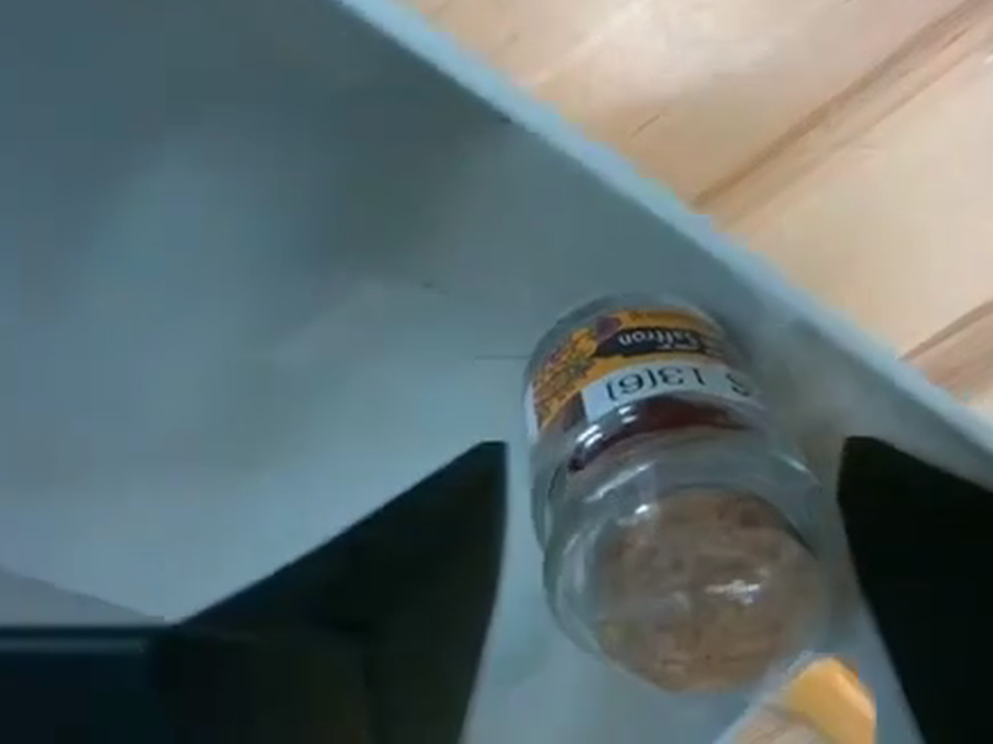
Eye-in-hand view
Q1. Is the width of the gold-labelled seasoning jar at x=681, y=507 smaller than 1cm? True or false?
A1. False.

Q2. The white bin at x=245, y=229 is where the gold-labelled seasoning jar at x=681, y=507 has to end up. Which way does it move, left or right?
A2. Left.

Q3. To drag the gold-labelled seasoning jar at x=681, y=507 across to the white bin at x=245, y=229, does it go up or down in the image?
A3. Up.

